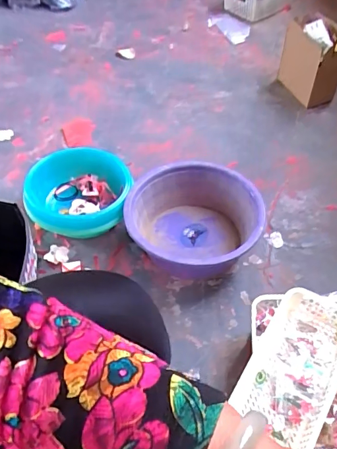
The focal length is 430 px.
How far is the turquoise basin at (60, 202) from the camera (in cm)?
95.7
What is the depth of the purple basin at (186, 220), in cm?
92.5
